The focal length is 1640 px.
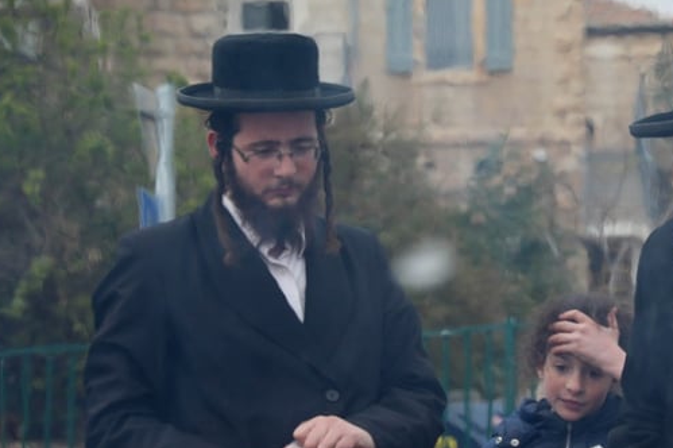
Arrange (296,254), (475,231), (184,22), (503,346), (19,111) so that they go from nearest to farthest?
(296,254), (503,346), (19,111), (184,22), (475,231)

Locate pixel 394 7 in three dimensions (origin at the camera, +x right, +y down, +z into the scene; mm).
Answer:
(905, -3336, 25558)

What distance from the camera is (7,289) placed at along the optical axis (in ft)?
44.6

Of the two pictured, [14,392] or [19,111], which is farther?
[19,111]

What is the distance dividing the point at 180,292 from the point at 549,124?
21519 millimetres

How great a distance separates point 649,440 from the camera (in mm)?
3985

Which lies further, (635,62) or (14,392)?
(635,62)

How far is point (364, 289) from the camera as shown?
14.6 feet

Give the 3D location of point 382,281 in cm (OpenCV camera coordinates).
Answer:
(13, 16, 451)

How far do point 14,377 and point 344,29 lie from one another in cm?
1601

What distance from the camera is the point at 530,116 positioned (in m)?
25.5

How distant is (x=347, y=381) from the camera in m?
4.27

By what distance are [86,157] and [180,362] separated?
9.89m

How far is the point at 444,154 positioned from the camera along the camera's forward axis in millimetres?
25339

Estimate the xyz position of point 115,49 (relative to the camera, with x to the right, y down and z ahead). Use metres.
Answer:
(-2.00, -1.58, 15.17)

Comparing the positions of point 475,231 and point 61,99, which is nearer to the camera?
point 61,99

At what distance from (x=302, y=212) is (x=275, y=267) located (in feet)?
0.54

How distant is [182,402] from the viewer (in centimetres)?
425

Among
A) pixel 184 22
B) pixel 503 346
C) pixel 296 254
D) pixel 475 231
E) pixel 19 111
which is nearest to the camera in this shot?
pixel 296 254

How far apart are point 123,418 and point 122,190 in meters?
10.2

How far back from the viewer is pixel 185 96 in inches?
170

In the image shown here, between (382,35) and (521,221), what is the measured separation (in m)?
3.99

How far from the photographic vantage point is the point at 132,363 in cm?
420
